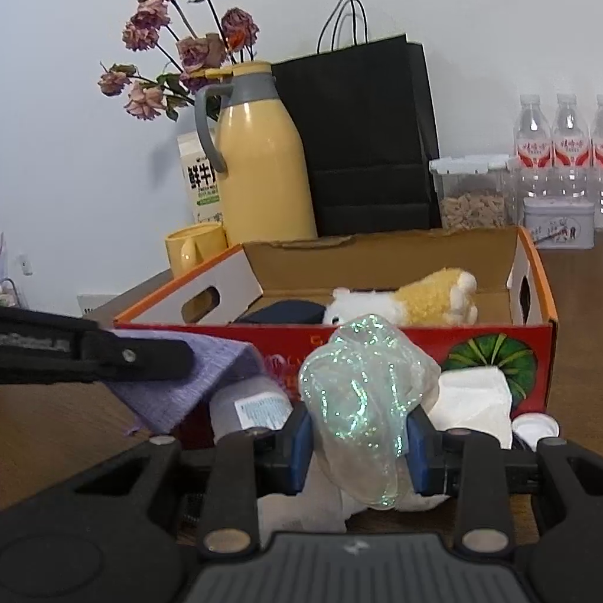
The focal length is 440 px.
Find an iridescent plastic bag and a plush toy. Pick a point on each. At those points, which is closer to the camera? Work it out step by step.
Iridescent plastic bag: pixel (358, 384), depth ~ 12.5 cm
Plush toy: pixel (440, 299), depth ~ 32.0 cm
Comparison: 12.5 < 32.0
Closer to the camera: iridescent plastic bag
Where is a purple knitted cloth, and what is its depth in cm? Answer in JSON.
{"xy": [162, 403], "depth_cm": 14.4}
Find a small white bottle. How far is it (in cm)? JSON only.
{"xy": [569, 133], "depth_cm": 59.4}
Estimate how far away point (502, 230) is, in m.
0.428
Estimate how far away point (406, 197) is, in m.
0.655
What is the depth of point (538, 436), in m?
0.229
